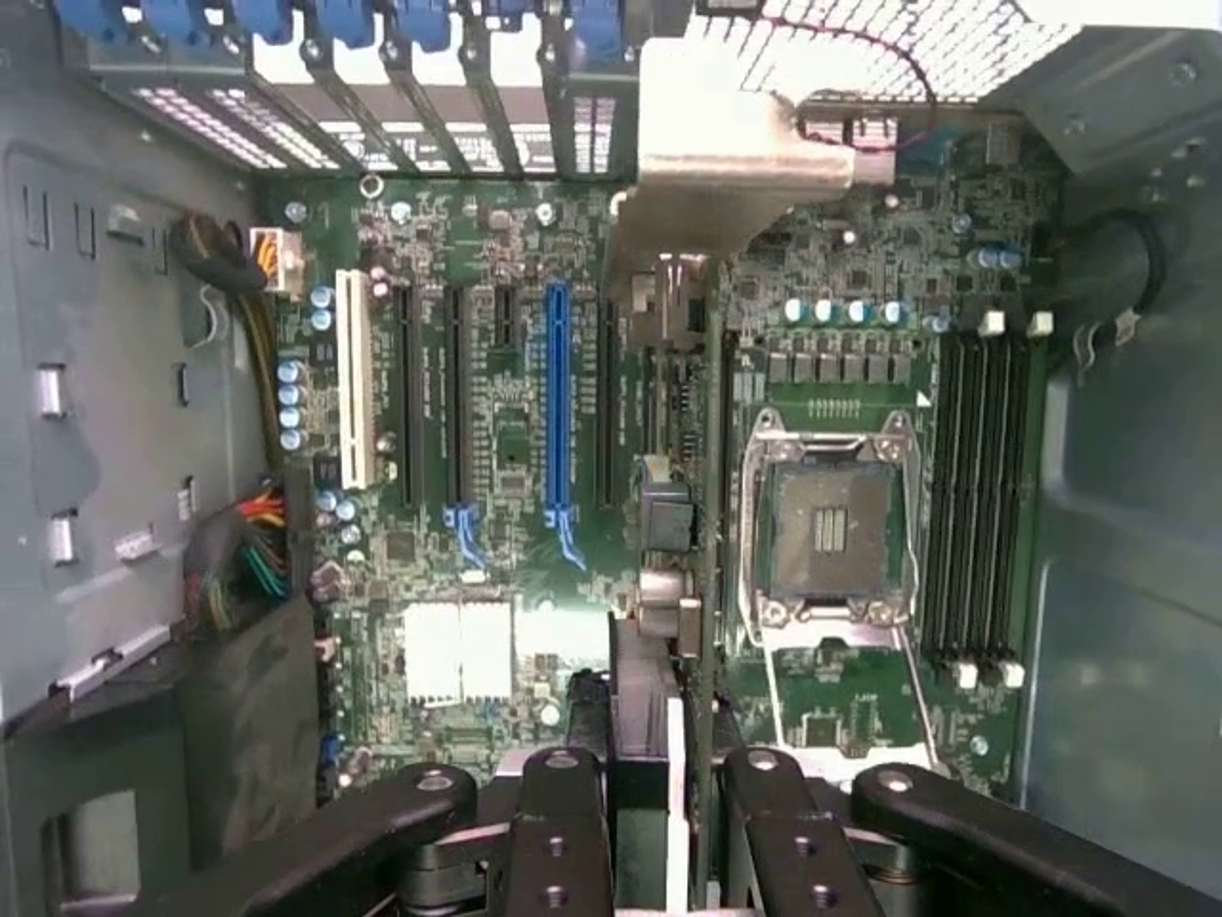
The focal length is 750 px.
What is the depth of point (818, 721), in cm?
33.3
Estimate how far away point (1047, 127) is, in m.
0.25
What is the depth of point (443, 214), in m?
0.30
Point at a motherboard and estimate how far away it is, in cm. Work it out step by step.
Position in the image: (499, 425)
Edges: (287, 459), (1036, 463)
Size in pixels = sqrt((1036 - 287)^2 + (463 - 459)^2) = 749 px
Actual size: about 31.7 cm
Distance from the camera = focal length * actual size / size in pixels = 750 * 31.7 / 749 = 31.7 cm
